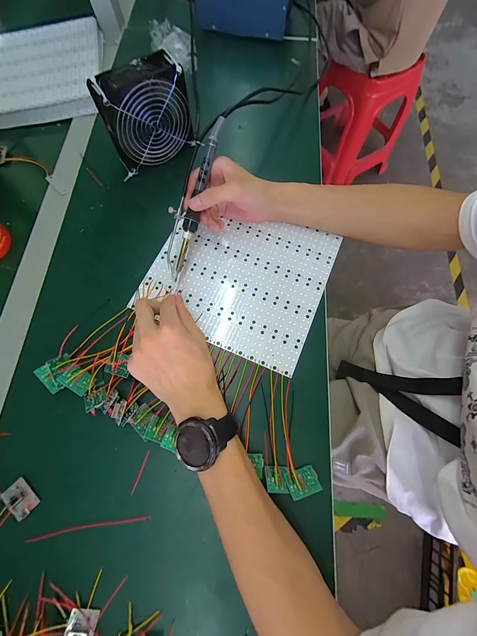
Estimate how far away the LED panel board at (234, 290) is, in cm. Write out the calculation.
Endpoints: (163, 244), (317, 308)
Actual size ~ 23.9 cm
Size in the image = sqrt((317 - 163)**2 + (308 - 244)**2) = 167 px
Focal length ~ 270 px
Depth = focal length * actual size / size in the image = 270 * 23.9 / 167 = 38.6 cm
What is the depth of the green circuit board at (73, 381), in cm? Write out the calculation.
Endpoints: (58, 369), (89, 388)
Actual size ~ 4.4 cm
Size in the image = sqrt((89 - 58)**2 + (388 - 369)**2) = 36 px
Depth = focal length * actual size / size in the image = 270 * 4.4 / 36 = 33.0 cm
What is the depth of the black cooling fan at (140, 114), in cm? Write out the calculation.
Endpoints: (128, 63), (167, 161)
Actual size ~ 15.4 cm
Size in the image = sqrt((167 - 128)**2 + (161 - 63)**2) = 105 px
Depth = focal length * actual size / size in the image = 270 * 15.4 / 105 = 39.6 cm
